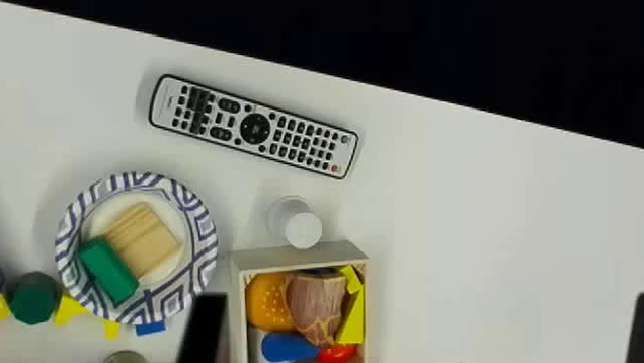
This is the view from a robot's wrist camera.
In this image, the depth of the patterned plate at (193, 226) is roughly 721 millimetres.
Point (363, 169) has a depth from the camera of 787 millimetres.
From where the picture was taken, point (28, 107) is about 678 millimetres away.
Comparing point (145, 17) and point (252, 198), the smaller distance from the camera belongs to point (252, 198).
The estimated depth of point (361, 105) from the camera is 773 millimetres.
